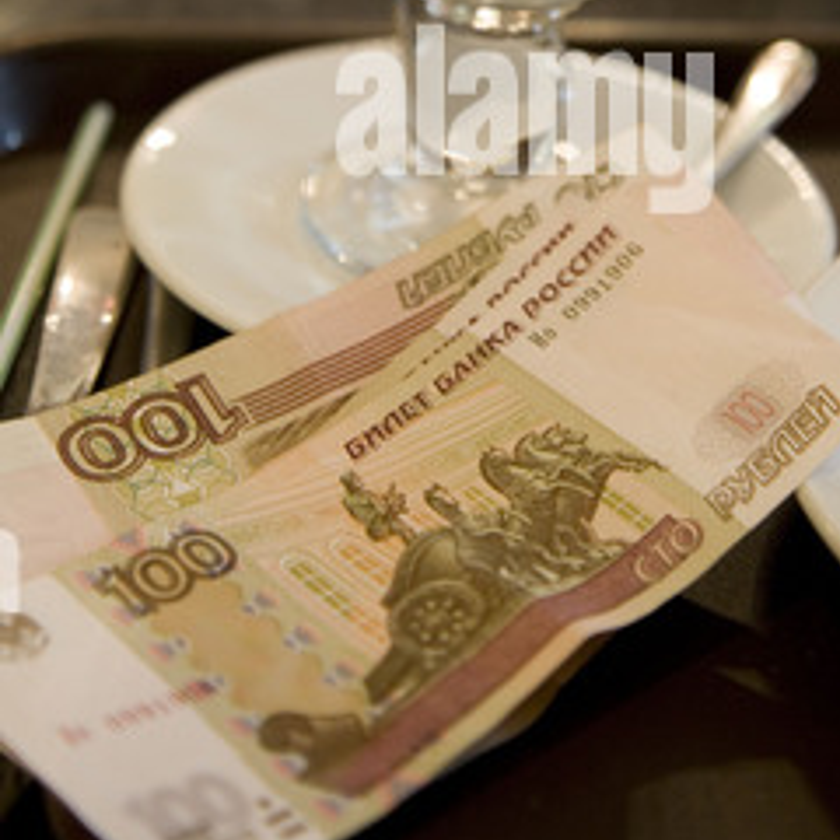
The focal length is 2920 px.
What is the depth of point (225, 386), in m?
0.485
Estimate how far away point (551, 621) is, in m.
0.444
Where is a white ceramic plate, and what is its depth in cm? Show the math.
Location: (264, 162)
Edge pixels: (124, 183), (831, 211)
Span in the image = √((831 − 124)² + (211 − 183)²) = 708 px
True span ≈ 13.9 cm
Depth = focal length × true span / span in the image = 2920 × 13.9 / 708 = 57.3 cm
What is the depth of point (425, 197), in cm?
58.5
